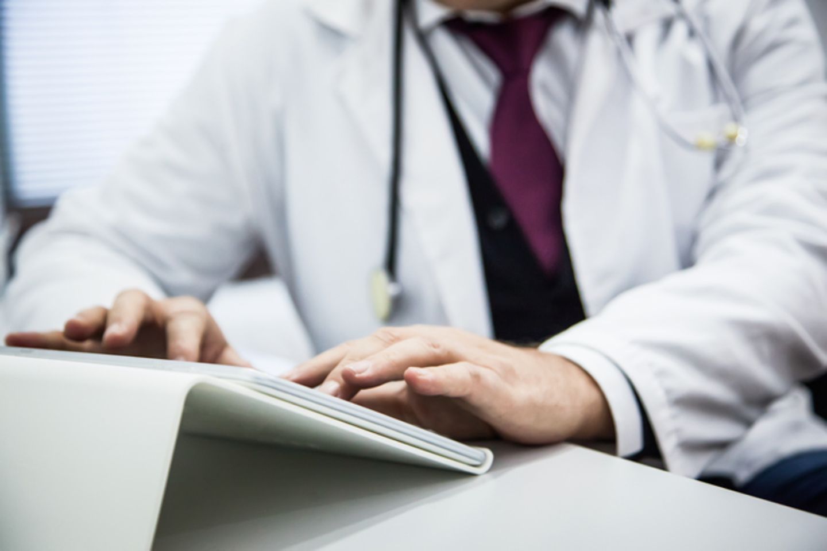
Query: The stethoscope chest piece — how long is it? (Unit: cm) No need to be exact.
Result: 5 centimeters.
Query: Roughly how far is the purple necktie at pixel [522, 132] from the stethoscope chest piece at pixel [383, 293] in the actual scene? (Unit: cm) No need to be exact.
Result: 19 centimeters.
